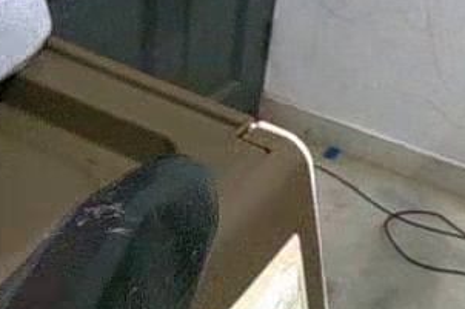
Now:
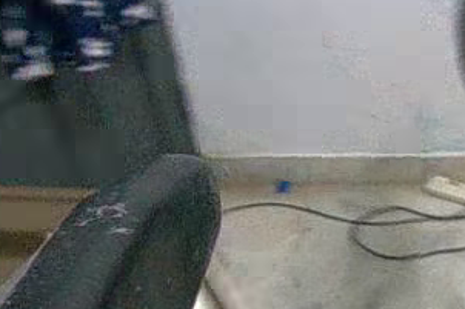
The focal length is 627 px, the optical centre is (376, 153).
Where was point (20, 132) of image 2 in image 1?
[111, 9]
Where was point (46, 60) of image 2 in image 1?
out of view
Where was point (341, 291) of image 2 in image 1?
[356, 277]
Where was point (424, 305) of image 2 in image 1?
out of view
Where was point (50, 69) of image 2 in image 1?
out of view
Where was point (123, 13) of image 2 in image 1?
out of view
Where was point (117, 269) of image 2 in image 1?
on the gripper
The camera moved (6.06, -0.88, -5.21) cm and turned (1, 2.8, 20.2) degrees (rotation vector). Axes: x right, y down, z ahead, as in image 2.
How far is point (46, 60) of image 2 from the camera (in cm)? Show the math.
In image 1: out of view, so can't triangulate
Depth by eye ~ 85.7 cm
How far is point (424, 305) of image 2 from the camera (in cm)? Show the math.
In image 1: out of view, so can't triangulate
Depth by eye ~ 113.0 cm
